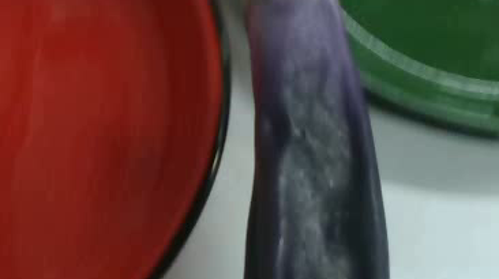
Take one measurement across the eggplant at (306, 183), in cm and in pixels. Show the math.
Actual span ~ 2.5 cm
Opposite edges: (254, 187), (378, 179)
Span in pixels = sqrt((378 - 254)**2 + (187 - 179)**2) = 124 px
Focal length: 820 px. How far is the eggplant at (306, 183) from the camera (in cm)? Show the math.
Depth = focal length * actual span / span in pixels = 820 * 2.5 / 124 = 16.5 cm
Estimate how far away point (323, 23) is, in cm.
17.5
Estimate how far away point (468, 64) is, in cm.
30.6
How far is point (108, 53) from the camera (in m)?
0.323
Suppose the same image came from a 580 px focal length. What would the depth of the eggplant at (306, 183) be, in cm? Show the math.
Depth = focal length * actual span / span in pixels = 580 * 2.5 / 124 = 11.7 cm
